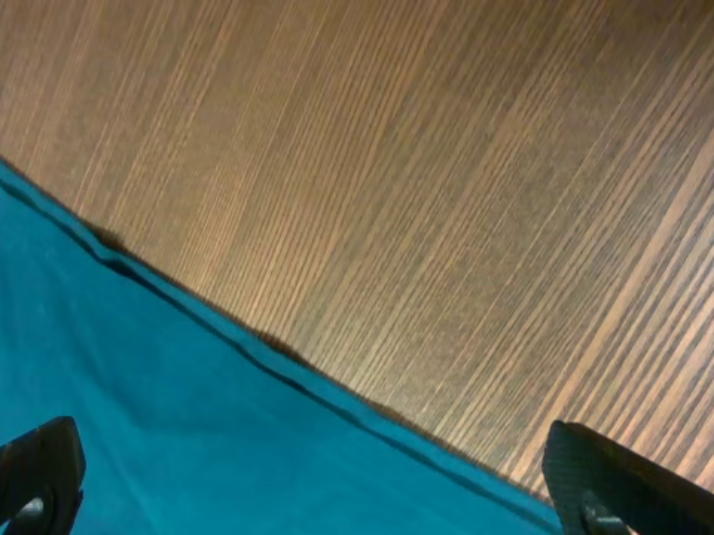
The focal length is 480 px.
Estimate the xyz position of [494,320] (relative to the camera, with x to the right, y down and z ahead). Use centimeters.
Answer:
(6.1, 2.4, 22.0)

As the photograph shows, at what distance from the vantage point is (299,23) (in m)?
0.240

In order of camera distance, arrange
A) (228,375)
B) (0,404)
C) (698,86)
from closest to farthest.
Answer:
(698,86) < (228,375) < (0,404)

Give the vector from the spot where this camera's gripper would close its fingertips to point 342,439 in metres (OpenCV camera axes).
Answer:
(-0.001, 0.051, 0.144)

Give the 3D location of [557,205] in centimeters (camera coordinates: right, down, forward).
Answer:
(8.5, -2.6, 21.2)

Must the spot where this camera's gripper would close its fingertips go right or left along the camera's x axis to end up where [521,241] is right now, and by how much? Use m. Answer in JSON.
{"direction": "right", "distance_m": 0.078}

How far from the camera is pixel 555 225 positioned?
0.213 m

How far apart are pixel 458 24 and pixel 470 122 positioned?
4.5 cm

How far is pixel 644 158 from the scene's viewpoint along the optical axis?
20.3 cm

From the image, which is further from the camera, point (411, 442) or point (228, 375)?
point (228, 375)

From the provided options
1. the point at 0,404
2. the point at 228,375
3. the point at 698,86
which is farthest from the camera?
the point at 0,404

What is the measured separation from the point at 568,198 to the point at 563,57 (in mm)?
60

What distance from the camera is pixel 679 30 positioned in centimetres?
19.9

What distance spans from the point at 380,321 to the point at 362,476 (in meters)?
0.077

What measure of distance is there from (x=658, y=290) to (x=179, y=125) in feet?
0.800

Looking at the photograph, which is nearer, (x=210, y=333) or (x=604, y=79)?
(x=604, y=79)

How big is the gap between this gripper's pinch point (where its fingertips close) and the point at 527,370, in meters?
0.148

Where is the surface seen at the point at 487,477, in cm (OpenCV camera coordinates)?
(5.8, 9.5, 22.2)

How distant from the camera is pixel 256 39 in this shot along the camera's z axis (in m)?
0.246

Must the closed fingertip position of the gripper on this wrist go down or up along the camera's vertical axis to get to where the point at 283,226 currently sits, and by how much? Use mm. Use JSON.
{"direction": "up", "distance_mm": 55}

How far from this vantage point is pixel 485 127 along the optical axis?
0.718 feet

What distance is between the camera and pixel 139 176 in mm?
267

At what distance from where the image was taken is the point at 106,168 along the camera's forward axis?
0.896 feet

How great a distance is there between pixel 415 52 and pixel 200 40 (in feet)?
0.388

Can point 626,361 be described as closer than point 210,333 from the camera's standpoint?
Yes

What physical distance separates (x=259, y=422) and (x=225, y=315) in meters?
0.059

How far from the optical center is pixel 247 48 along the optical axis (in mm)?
248
